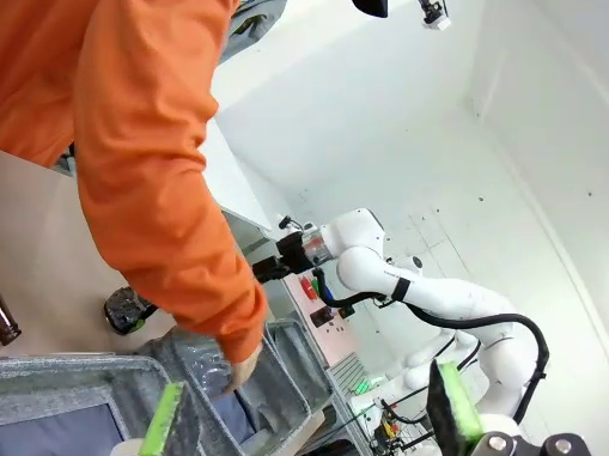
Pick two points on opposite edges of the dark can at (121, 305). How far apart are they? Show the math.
Actual span ≈ 6.0 cm
Endpoints: (111, 295), (142, 325)
Span in the image = sqrt((142 - 111)^2 + (325 - 295)^2) = 43 px
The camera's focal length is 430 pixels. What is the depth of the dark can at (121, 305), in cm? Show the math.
Depth = focal length * actual span / span in the image = 430 * 6.0 / 43 = 60.0 cm
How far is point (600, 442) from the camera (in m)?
3.173
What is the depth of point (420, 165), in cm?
379.7
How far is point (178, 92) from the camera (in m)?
0.371
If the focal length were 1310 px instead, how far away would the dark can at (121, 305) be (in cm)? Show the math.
Depth = focal length * actual span / span in the image = 1310 * 6.0 / 43 = 182.8 cm
